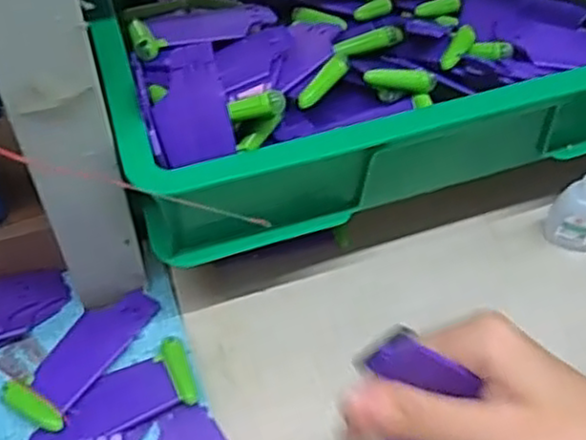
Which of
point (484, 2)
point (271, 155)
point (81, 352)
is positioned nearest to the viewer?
point (271, 155)

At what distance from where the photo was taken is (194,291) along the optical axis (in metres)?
0.45

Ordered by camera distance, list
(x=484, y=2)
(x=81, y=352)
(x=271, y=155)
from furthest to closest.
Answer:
1. (x=484, y=2)
2. (x=81, y=352)
3. (x=271, y=155)

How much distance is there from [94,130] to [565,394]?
232mm

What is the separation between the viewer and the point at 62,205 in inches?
14.40

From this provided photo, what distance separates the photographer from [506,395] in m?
0.27

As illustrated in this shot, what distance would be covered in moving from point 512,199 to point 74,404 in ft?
0.95

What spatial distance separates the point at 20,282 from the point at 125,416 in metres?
0.11

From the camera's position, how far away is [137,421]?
404 mm

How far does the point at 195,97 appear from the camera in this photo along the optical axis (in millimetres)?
361

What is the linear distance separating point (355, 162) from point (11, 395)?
0.749ft

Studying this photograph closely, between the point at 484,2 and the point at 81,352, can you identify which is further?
the point at 484,2

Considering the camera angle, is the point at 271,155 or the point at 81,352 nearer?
the point at 271,155

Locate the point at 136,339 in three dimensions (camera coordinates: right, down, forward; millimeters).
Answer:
(-91, 68, 432)

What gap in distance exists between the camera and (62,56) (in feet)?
0.96

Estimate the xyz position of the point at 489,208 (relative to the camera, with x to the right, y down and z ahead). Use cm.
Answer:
(13.2, -0.9, 46.9)

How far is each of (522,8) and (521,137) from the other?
0.336 feet

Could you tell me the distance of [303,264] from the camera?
47.0 cm

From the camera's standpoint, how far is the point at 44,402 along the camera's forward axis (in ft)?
1.32

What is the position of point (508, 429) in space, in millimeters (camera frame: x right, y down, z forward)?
(77, 73, 261)

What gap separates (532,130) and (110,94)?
0.802 feet

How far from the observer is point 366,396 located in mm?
272

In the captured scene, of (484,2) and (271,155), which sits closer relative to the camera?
(271,155)
